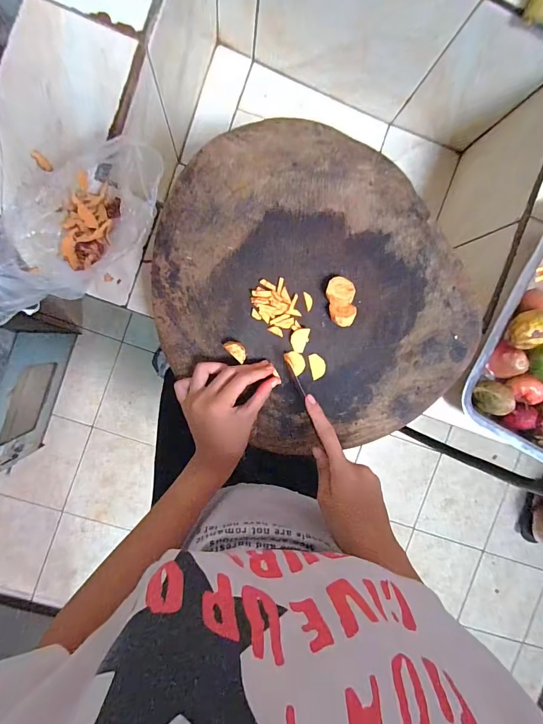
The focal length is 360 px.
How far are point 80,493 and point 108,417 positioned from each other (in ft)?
0.91

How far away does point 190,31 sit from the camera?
1.814 ft

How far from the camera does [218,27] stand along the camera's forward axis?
2.213ft

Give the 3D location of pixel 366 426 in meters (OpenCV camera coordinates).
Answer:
(0.109, 0.075, 0.420)

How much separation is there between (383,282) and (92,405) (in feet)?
3.68

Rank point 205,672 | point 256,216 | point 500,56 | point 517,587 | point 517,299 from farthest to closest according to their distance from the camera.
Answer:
point 517,587 → point 500,56 → point 517,299 → point 256,216 → point 205,672

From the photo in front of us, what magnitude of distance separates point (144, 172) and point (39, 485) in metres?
1.20

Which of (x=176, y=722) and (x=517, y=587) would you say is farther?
(x=517, y=587)

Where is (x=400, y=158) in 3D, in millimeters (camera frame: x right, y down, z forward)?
(271, -426, 762)

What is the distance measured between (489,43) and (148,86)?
0.49 meters

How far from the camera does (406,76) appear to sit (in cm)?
63.7

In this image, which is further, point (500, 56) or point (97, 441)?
point (97, 441)

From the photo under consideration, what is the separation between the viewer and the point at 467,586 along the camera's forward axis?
1.46m

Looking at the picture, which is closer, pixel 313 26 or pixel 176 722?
pixel 176 722

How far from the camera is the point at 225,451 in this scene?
0.37 metres

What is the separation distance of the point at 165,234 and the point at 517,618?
1959 mm

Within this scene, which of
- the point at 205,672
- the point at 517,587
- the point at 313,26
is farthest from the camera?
the point at 517,587

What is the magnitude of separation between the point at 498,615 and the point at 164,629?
1830mm

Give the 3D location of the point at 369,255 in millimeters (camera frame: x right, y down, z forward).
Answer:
(113, -122, 418)

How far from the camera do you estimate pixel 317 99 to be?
736 millimetres

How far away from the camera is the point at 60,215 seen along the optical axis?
42.4 centimetres

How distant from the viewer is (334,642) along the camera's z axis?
212 millimetres

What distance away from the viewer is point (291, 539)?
1.184 ft
